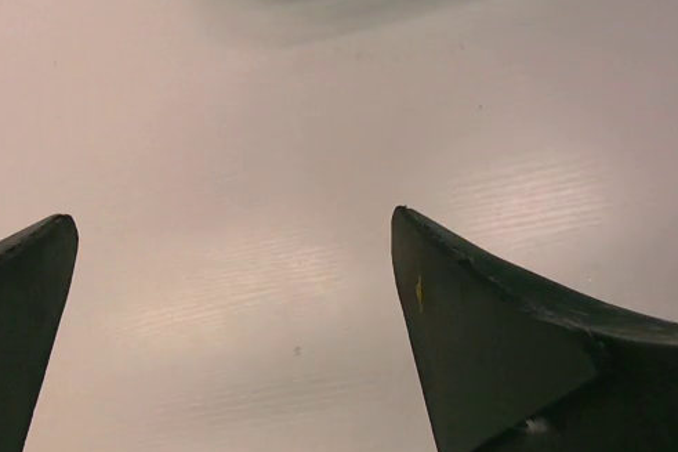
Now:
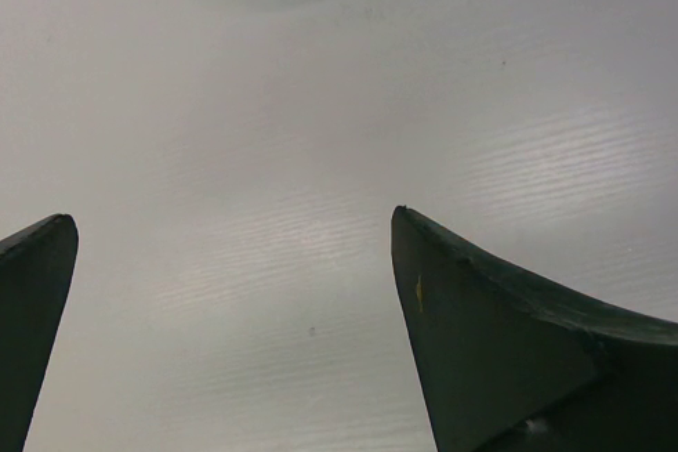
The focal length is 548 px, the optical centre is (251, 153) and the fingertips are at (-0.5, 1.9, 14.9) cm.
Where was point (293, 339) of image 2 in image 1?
[279, 358]
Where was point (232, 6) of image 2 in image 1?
[232, 41]
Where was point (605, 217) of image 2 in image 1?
[569, 250]
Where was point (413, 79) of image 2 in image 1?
[398, 117]
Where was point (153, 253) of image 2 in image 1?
[145, 272]
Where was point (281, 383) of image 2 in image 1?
[266, 402]
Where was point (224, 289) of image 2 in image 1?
[214, 309]
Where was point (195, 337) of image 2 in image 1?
[183, 356]
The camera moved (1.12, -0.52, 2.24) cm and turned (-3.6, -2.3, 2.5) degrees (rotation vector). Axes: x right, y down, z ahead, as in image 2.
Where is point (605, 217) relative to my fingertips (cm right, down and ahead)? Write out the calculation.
In image 1: (569, 250)
Lens distortion: small
Corrected for the turn = (569, 250) rotated by (3.6, 2.3, -2.5) degrees = (600, 202)
Parallax in y = 202 - 217 = -15 px
Pixels from centre = 202 - 153 = 49 px
Depth = (focal length × move down - pixels from centre × move ahead) / parallax = (548 × (-0.52) - 49 × 2.24) / (-15) = (-284.96 - 109.76) / (-15) = -394.72 / (-15) = 26.3 cm
Right of the camera ≈ 17.2 cm
Down from the camera ≈ 3.1 cm
From the fingertips = (right, down, depth) - fingertips = (17.2, 3.1, 26.3) - (-0.5, 1.9, 14.9) = (17.7, 1.2, 11.4) cm
Is that point where the fingertips would close? no
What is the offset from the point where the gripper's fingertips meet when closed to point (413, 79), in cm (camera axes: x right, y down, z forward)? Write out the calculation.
In image 1: (398, 117)
Lens distortion: small
Corrected for the turn = (398, 117) rotated by (3.6, 2.3, -2.5) degrees = (420, 75)
Parallax in x = 420 - 413 = 7 px, too small to triangulate
Estimated depth ≈ 31.7 cm
Right of the camera = (x - centre x) × depth / focal length = (413 - 251) × 31.7 / 548 = 9.4 cm
Down from the camera = (y - centre y) × depth / focal length = (79 - 153) × 31.7 / 548 = -4.3 cm
From the fingertips = (right, down, depth) - fingertips = (9.4, -4.3, 31.7) - (-0.5, 1.9, 14.9) = (9.9, -6.2, 16.8) cm
Is that point where the fingertips would close? no
